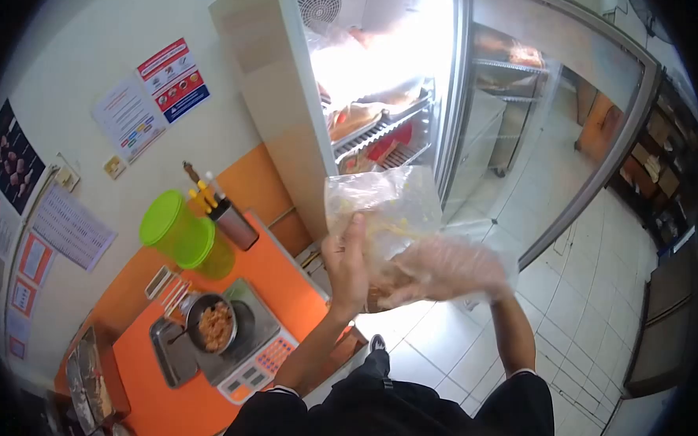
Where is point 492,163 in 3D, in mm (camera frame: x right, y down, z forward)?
(1202, -456, 1740)

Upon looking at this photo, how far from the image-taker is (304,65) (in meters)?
0.34

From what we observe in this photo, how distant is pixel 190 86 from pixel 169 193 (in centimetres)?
43.3

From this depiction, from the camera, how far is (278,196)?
1.09 metres

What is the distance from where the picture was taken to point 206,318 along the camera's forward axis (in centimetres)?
58.5

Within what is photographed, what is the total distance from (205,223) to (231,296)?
0.27 meters

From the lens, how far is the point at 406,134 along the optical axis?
0.84m

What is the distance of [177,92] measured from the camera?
63.7cm

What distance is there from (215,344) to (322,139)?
0.66 meters

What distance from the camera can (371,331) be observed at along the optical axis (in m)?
1.64

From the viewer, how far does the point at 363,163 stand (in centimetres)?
78.5

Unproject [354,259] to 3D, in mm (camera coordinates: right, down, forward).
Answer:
(6, 45, 264)

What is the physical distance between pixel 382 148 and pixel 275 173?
479 mm

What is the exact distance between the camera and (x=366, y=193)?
11.70 inches

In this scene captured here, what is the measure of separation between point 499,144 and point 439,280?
1.79 m

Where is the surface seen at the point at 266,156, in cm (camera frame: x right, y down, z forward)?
(-34.1, -25.7, 94.8)

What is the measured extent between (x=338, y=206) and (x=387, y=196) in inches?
2.40

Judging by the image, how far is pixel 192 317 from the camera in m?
0.60
